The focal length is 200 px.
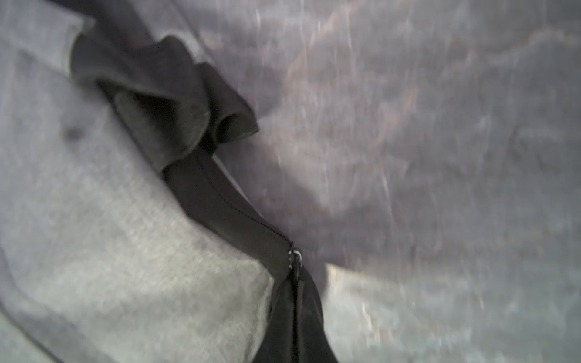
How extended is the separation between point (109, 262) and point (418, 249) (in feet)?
0.410

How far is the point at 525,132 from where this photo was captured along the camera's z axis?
0.264 ft

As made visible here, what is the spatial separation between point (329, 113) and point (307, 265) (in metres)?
0.075

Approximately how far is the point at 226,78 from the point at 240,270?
0.086 meters

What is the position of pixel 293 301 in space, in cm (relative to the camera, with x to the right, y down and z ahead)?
(0.1, 4.3, 7.9)

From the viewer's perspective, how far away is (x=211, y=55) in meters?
0.100

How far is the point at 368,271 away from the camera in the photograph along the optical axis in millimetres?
105

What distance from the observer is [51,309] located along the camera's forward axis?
0.233 ft

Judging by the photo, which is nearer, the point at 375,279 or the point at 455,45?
the point at 455,45

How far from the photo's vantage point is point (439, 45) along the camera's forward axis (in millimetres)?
81

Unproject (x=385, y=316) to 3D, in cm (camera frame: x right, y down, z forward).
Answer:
(5.0, 6.6, 10.8)

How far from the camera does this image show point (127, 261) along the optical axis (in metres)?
0.068

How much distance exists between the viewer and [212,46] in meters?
0.100

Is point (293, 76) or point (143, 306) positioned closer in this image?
point (143, 306)

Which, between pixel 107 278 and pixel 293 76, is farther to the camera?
pixel 293 76

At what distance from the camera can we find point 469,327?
0.100 metres

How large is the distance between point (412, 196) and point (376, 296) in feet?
0.171

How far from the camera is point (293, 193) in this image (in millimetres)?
106

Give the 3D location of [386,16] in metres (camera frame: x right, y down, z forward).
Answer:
(0.039, -0.063, 0.083)

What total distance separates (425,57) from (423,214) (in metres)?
0.063

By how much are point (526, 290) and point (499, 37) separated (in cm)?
10.0
